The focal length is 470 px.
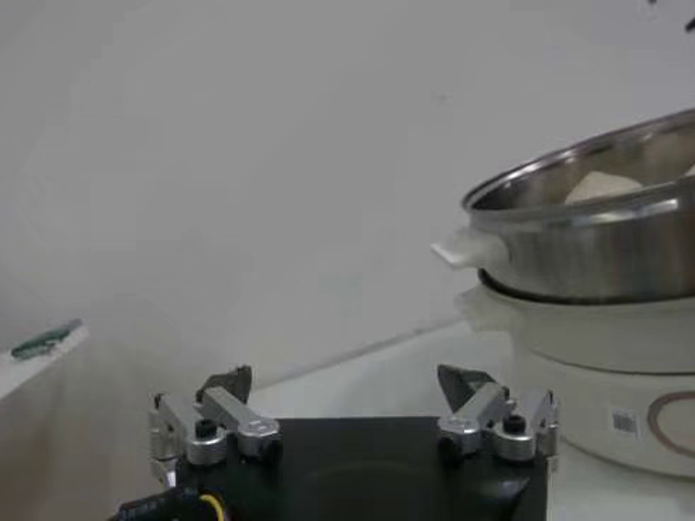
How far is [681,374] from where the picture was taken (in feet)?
1.04

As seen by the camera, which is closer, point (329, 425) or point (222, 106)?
point (329, 425)

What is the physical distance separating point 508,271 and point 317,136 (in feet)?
1.30

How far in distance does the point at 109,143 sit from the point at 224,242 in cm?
22.5

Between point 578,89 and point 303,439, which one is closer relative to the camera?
point 303,439

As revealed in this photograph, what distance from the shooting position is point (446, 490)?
137mm

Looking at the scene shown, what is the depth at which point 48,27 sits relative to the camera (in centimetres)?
64.5

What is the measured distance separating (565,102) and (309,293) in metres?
0.46

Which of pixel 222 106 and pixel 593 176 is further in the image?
pixel 222 106

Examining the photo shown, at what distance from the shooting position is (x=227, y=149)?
2.243 feet

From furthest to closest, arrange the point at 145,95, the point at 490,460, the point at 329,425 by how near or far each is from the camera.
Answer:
the point at 145,95, the point at 329,425, the point at 490,460

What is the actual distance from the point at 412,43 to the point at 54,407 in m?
0.81

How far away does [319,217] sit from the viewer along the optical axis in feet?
2.31

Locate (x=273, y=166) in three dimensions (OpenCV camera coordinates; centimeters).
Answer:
(-11.0, -13.9, 69.0)

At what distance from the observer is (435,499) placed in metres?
0.13

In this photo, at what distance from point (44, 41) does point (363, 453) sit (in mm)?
765

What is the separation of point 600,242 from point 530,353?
0.432 ft

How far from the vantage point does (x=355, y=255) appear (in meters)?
0.72

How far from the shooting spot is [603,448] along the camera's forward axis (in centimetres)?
36.5

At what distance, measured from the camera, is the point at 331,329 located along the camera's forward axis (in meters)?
0.74

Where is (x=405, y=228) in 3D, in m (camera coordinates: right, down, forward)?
(0.086, -0.048, 0.712)

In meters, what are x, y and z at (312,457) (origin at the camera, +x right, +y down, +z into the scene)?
(-0.012, 0.066, 0.155)

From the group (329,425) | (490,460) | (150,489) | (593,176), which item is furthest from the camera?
(150,489)
